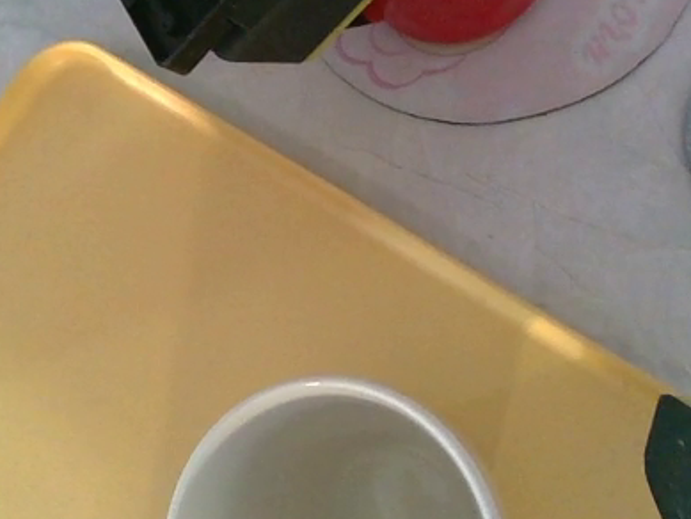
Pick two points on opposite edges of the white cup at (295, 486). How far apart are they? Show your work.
Real size ~ 7.5 cm
Endpoints: (176, 486), (489, 486)
Apparent size = 489 - 176 = 313 px
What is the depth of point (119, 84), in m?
0.351
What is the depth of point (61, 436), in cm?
29.6
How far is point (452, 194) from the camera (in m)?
0.285
